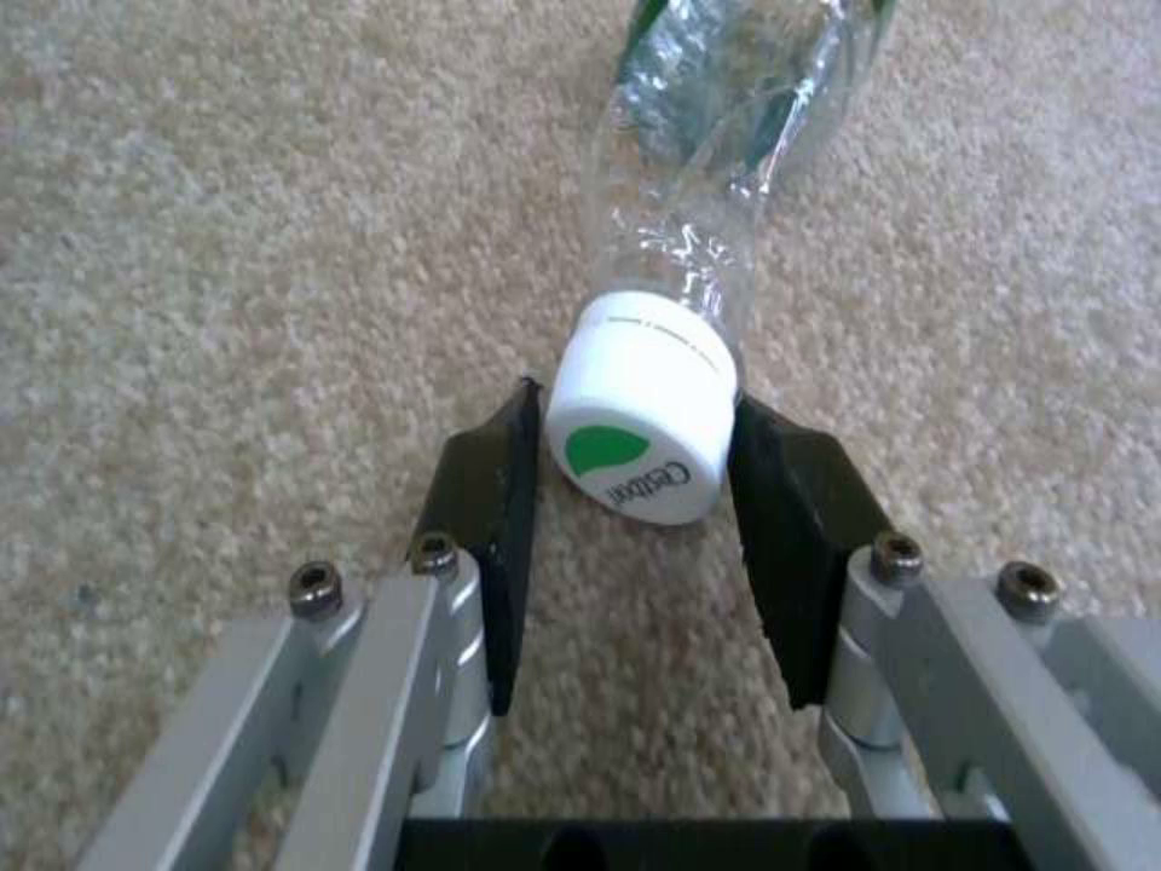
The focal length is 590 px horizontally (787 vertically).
open gripper how much for the bottle cap at column 639, row 425?
Answer:
Around 0.032 m, I'd say.
i need the depth for the bottle cap at column 639, row 425
Answer:
About 0.096 m.
